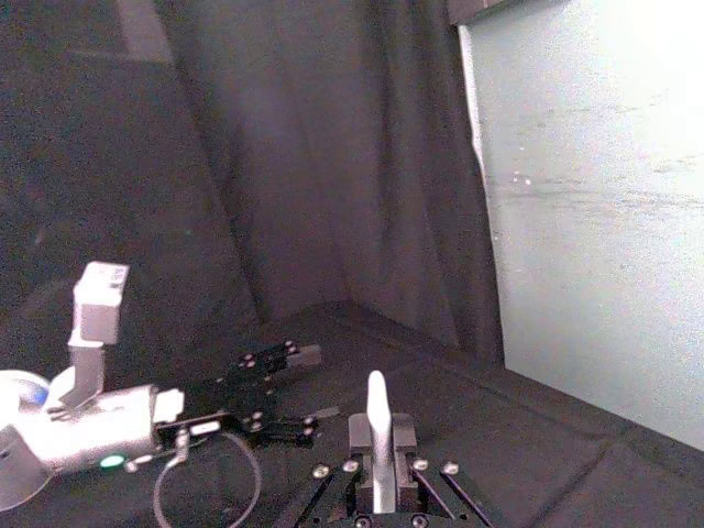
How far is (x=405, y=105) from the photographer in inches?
31.74

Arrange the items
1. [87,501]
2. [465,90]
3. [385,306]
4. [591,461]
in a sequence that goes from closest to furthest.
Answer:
[591,461], [87,501], [465,90], [385,306]

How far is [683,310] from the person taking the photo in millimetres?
625

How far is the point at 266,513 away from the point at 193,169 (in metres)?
0.54

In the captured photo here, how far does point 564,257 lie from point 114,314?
715mm

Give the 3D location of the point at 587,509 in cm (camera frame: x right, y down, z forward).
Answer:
(18.9, 19.7, 34.3)

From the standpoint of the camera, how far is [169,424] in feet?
1.15

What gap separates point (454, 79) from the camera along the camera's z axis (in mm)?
792

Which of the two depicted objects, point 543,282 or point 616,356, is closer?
point 616,356

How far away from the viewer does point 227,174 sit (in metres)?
0.76

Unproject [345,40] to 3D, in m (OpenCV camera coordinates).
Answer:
(-0.010, -0.396, 0.760)

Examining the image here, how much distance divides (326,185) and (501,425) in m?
0.53

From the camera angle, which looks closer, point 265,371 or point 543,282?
point 265,371

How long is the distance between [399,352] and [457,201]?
0.35 m

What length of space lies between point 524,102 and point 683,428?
58.4cm

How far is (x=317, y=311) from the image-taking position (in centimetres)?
85.1

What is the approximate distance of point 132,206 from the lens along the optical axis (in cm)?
70.2

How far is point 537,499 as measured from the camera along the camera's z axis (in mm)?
362

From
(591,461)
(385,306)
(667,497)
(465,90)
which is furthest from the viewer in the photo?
(385,306)

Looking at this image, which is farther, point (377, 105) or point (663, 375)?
point (377, 105)

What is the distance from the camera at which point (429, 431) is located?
1.523 feet

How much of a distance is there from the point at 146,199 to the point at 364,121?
1.334ft

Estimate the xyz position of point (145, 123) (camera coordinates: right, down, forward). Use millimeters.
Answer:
(-326, -223, 681)
